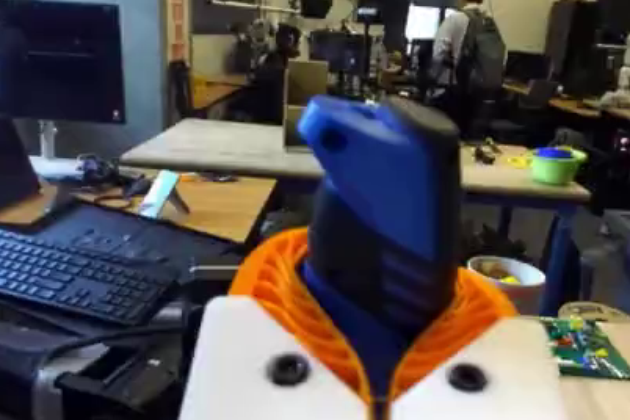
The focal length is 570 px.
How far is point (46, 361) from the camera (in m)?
0.376
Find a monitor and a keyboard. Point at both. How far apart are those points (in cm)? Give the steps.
Monitor: at (24, 58), depth ≈ 149.9 cm
Keyboard: at (86, 282), depth ≈ 86.2 cm
Difference in the image plane ≈ 69.8 cm
Depth difference = 149.9 - 86.2 = 63.7 cm
Total distance = √(difference in the image plane² + depth difference²) = √(69.8² + 63.7²) = 94.5 cm
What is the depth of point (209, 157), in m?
1.712
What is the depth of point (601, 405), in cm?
70.0
